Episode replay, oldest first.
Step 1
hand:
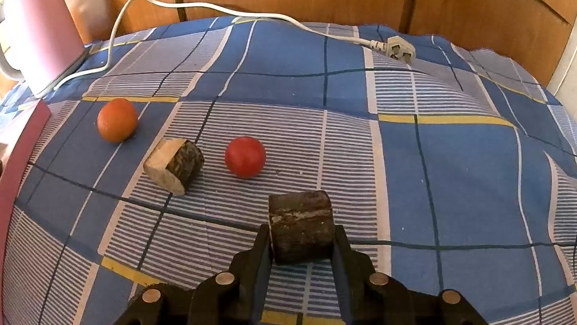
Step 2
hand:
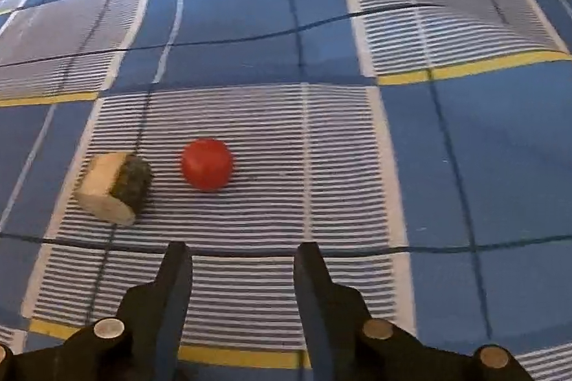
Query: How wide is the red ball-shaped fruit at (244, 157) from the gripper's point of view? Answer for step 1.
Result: 1.0 inches
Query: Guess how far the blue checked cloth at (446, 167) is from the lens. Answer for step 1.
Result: 6.2 inches
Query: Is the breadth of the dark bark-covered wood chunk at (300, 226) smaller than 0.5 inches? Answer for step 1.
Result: no
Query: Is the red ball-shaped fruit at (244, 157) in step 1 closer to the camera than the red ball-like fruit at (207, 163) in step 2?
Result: yes
